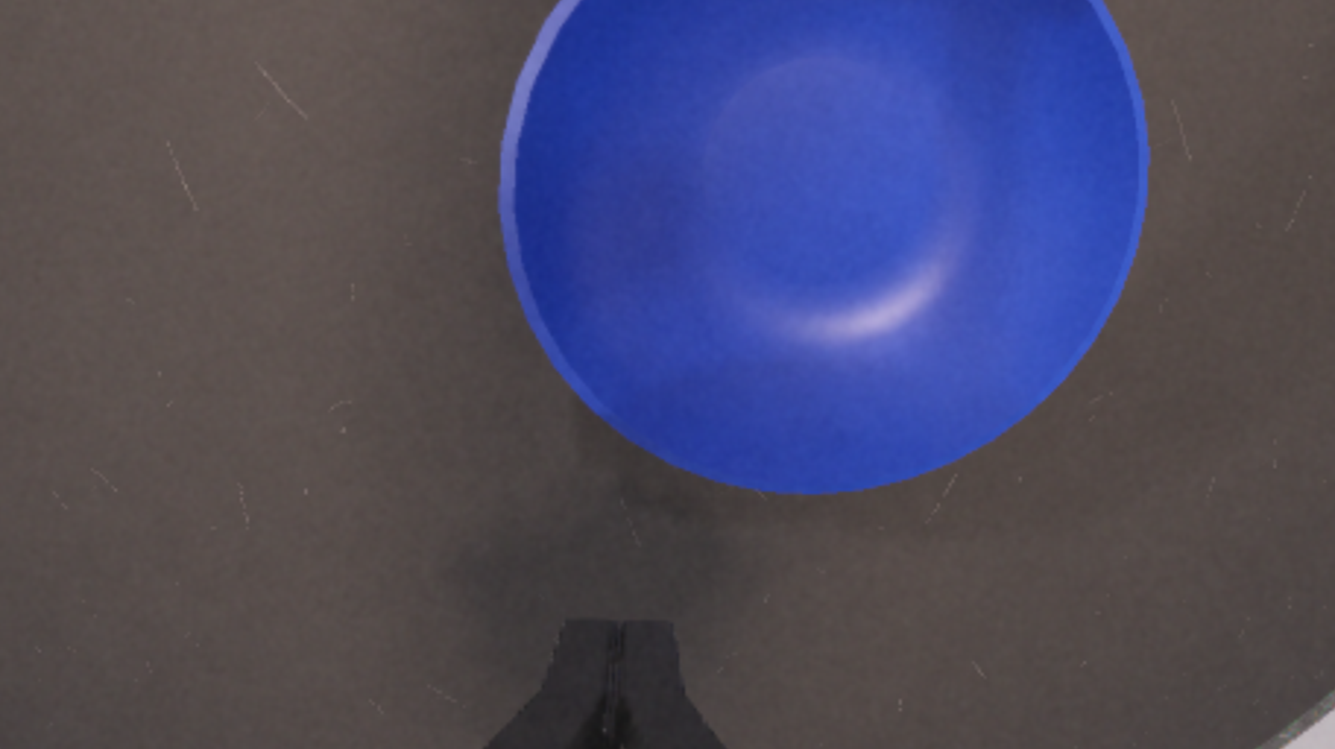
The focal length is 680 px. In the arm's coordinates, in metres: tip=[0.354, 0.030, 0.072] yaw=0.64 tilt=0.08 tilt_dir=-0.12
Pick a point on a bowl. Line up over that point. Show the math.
Bowl: pixel (824, 182)
Going straight down, the gripper lands at: (624, 394)
Offset right in the image ≈ 0.052 m
Offset up in the image ≈ 0.066 m
Image right, in the arm's axes = (cos(yaw), sin(yaw)) = (cos(0.64), sin(0.64)) = (0.802, 0.597)
Image up, in the arm's axes = (-sin(yaw), cos(yaw)) = (-0.597, 0.802)
Move = offset right × image right + offset up × image up = 0.052 × (0.802, 0.597) + 0.066 × (-0.597, 0.802) = (0.002, 0.084) m
New position = tip + move = (0.354, 0.030) + (0.002, 0.084) = (0.356, 0.114) m
Length of the move = √(0.002² + 0.084²) = 0.084 m
Lined up before the move (within 0.02 m)? 0.084 ≥ 0.02, so no
